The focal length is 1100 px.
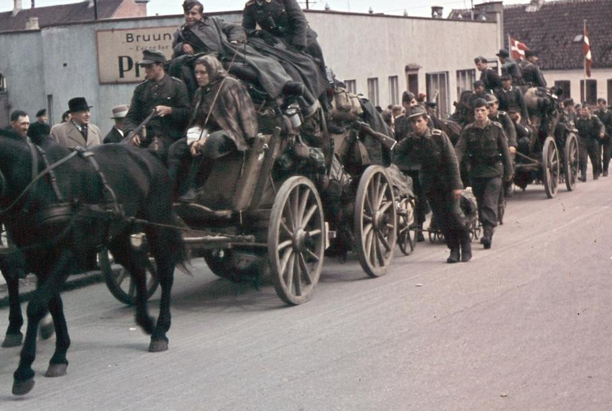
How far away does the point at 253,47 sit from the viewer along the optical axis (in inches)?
426

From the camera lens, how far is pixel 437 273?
11490 mm

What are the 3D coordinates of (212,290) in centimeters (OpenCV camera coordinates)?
(-96, 87, 1127)

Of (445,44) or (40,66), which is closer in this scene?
(40,66)

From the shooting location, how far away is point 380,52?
29.0 meters

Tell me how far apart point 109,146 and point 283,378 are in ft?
7.76

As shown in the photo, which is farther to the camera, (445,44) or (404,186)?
(445,44)

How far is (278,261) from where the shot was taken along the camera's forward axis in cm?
965

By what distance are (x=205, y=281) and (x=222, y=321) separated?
252 centimetres

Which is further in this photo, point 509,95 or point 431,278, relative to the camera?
point 509,95

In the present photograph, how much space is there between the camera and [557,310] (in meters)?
9.21

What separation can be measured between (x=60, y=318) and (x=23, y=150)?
4.04 ft

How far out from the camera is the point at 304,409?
6.53 m

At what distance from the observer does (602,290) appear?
10.1 m

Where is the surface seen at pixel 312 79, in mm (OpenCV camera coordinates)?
(67, -1256, 11019)

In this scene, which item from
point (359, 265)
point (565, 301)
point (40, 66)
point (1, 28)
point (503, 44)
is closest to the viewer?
point (565, 301)

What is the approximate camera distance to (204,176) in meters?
9.76

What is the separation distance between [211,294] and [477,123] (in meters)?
4.34

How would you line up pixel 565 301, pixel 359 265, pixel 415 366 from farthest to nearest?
pixel 359 265
pixel 565 301
pixel 415 366

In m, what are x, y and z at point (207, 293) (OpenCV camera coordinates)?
(-1.00, 0.89, 11.11)

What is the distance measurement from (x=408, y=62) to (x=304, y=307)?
873 inches

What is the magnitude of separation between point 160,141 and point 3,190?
2504mm

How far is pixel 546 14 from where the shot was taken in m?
60.3
